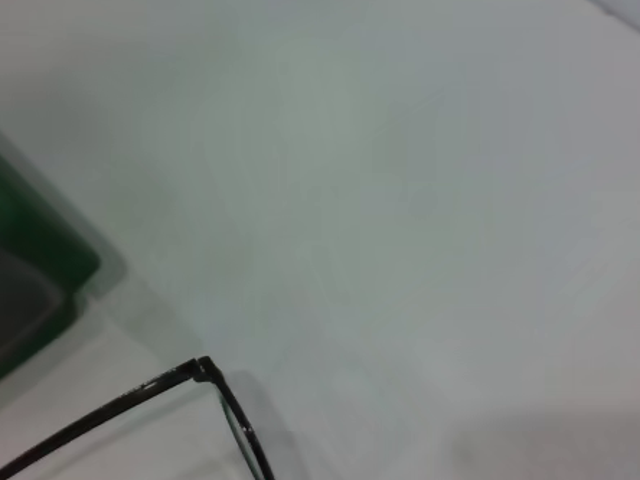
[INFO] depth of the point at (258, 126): 41 cm
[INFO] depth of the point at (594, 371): 35 cm
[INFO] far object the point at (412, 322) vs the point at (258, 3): The point at (258, 3)
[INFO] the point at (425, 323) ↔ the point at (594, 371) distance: 7 cm
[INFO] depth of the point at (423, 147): 41 cm
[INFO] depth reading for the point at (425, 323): 36 cm
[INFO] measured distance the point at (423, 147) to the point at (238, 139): 9 cm
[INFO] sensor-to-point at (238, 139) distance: 41 cm
